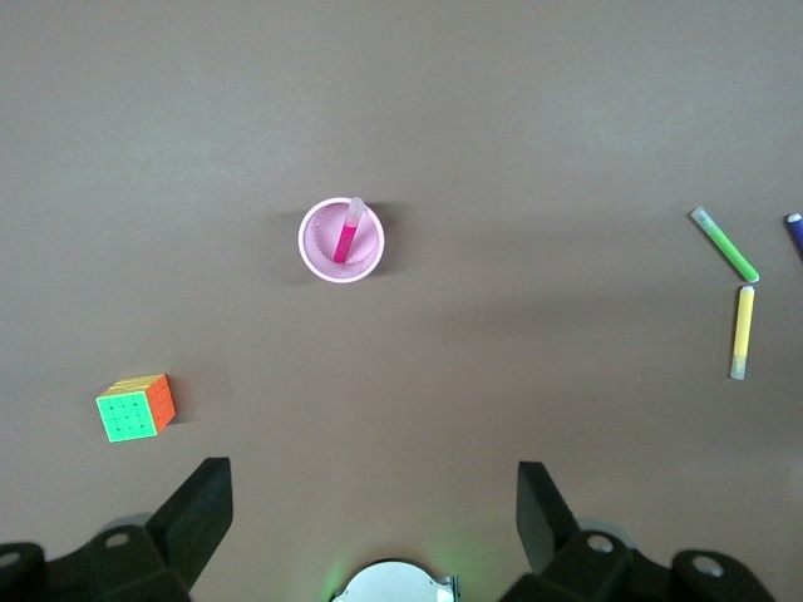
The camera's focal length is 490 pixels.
what is distance of the pink marker located at (358,206) to the camera
52.6cm.

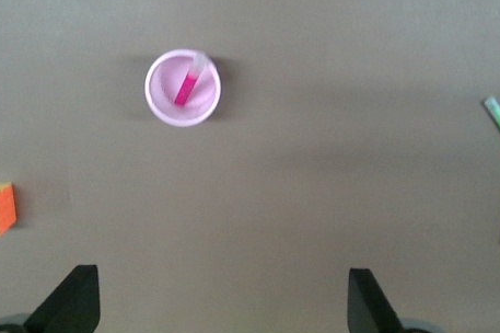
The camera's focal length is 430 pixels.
what is distance of the pink cup located at (163,101) to the camera
56.0cm.

